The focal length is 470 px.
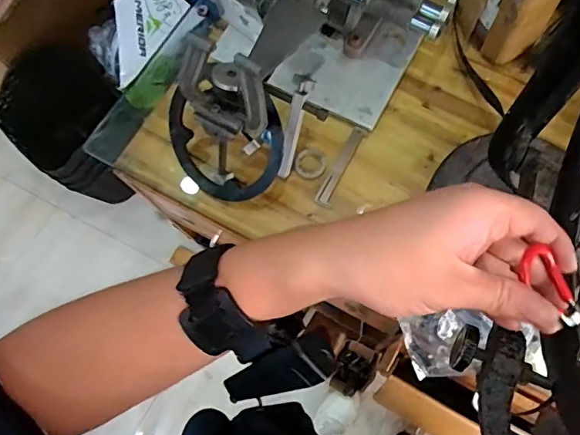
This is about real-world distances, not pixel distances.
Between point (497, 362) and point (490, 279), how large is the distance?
0.058 m

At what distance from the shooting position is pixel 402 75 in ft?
2.425

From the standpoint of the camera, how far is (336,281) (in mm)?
237

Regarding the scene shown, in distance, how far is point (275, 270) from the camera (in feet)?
0.831

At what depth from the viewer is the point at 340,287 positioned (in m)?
0.237

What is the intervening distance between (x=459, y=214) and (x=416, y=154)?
19.22 inches

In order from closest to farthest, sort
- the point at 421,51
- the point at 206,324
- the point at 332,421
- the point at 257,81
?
the point at 206,324 < the point at 257,81 < the point at 421,51 < the point at 332,421

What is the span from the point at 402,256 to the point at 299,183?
480 millimetres

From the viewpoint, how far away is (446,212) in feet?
0.766

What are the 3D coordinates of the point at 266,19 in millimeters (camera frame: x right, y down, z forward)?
(-31, -282, 688)

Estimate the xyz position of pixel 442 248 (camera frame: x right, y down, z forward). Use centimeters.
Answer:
(7.7, 1.6, 23.0)

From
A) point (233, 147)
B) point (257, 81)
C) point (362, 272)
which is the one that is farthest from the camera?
point (233, 147)

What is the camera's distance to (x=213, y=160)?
727 mm

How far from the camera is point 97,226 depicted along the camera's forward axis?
170.3cm

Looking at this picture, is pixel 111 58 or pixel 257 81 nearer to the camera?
pixel 257 81

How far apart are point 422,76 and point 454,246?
57.6 centimetres

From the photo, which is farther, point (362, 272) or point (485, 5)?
point (485, 5)

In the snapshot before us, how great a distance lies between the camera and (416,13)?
654mm

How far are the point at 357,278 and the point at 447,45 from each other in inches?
25.37

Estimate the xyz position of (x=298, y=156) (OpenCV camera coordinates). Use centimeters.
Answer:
(1.5, -9.2, 71.4)

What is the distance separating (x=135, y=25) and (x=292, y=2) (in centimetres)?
74.0

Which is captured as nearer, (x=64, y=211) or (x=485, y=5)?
(x=485, y=5)

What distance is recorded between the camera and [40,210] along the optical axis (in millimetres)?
1717
